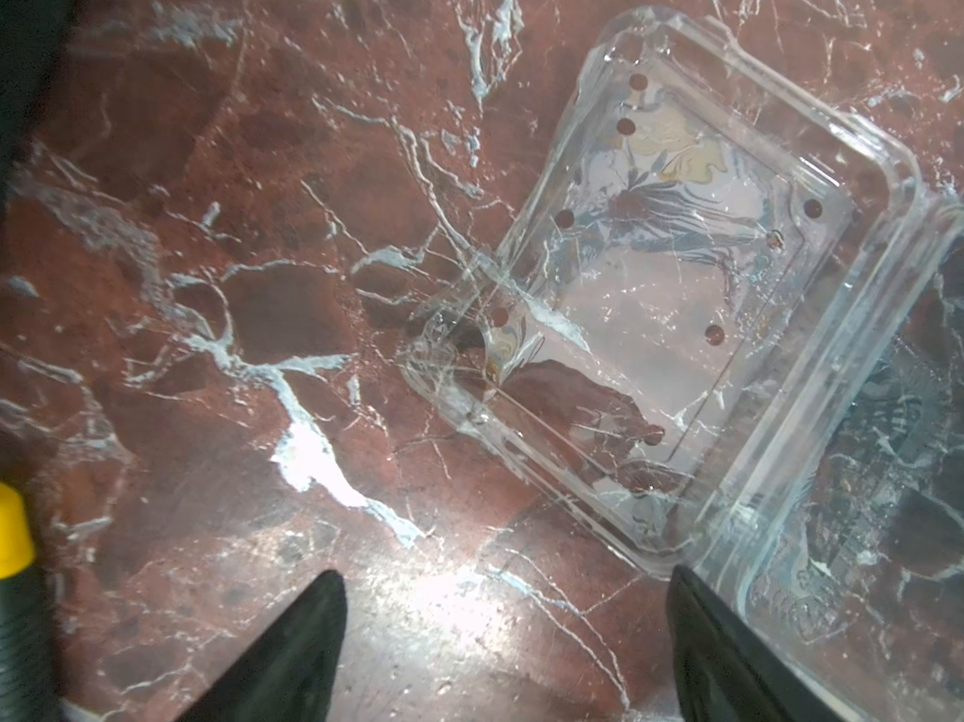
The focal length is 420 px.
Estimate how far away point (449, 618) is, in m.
0.175
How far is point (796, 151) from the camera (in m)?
0.198
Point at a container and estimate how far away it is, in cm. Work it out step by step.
Position in the image: (704, 350)
Endpoints: (657, 575), (929, 191)
Size in pixels = sqrt((929 - 657)^2 + (575 - 191)^2) = 471 px
Actual size ≈ 22.8 cm
Depth = focal length * actual size / size in pixels = 420 * 22.8 / 471 = 20.3 cm
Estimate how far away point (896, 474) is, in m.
0.214
